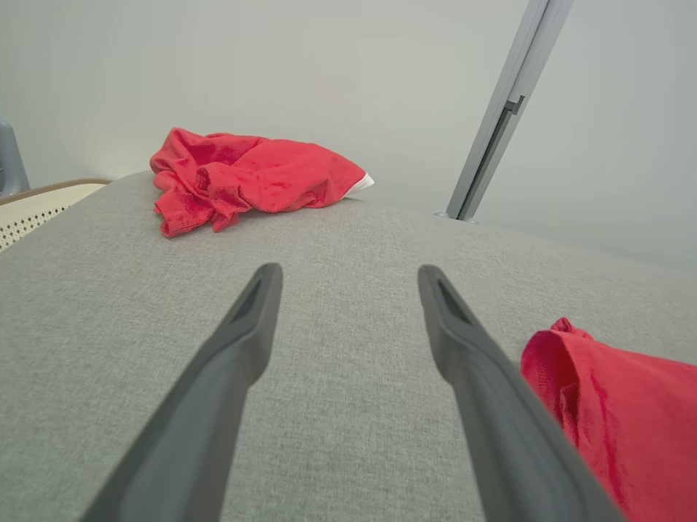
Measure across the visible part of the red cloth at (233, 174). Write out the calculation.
True size ≈ 22.8 cm
Opposite edges: (154, 184), (350, 161)
Size in pixels = √((350 − 154)² + (184 − 161)²) = 197 px
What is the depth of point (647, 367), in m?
0.228
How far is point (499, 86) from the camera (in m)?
0.647
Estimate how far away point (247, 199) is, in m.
0.344
